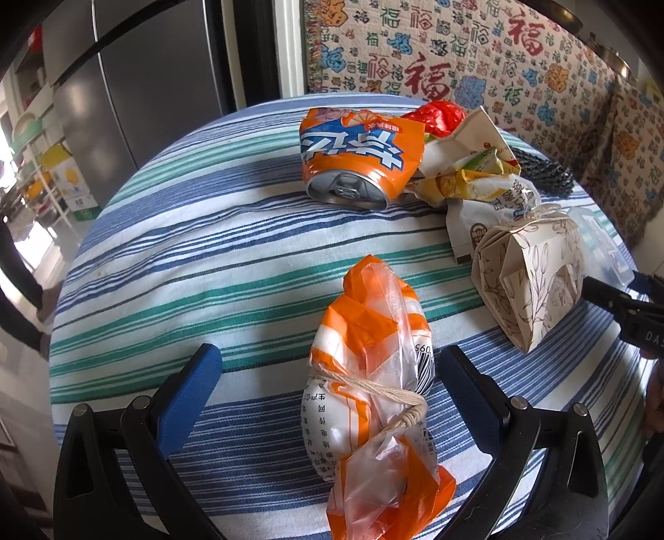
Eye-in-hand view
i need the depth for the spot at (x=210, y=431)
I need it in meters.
0.089
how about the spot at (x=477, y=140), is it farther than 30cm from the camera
No
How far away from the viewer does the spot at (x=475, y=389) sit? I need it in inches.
2.8
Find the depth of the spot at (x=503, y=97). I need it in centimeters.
43.3
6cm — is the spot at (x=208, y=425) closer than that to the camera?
No
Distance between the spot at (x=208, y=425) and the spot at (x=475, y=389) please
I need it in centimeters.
11.0
